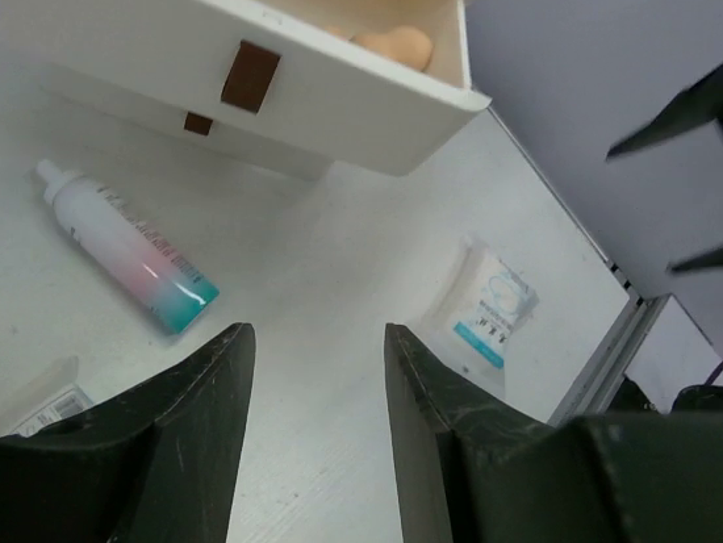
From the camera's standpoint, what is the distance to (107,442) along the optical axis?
0.062 metres

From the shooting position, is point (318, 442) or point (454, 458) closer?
point (454, 458)

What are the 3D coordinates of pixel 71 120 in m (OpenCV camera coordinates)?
(-0.237, -0.124, 0.409)

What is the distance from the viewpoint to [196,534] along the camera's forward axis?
0.303 ft

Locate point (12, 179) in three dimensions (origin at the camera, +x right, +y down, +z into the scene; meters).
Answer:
(-0.259, -0.068, 0.368)

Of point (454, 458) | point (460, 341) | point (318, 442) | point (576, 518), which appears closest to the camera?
point (576, 518)

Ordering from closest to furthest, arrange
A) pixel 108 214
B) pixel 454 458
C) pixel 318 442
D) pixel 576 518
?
pixel 576 518 → pixel 454 458 → pixel 108 214 → pixel 318 442

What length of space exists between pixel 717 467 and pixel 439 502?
1.64 inches

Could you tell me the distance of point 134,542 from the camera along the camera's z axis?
6.7 cm

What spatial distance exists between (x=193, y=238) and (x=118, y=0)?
0.221 meters

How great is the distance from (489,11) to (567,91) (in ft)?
0.501

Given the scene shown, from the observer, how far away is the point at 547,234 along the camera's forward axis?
66.8 cm

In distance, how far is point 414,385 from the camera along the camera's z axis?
96 mm

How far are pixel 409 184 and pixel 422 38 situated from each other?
0.827 ft

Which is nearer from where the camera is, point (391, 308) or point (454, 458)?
point (454, 458)

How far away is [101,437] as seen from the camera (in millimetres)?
67

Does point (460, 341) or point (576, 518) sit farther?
point (460, 341)

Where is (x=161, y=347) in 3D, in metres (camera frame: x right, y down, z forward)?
(-0.150, 0.057, 0.378)

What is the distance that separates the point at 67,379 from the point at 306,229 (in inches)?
9.33

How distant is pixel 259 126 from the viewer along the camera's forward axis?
0.302 metres

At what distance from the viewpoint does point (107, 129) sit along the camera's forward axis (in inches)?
16.58

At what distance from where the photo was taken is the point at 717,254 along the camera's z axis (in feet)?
0.776

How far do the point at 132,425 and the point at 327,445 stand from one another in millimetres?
361
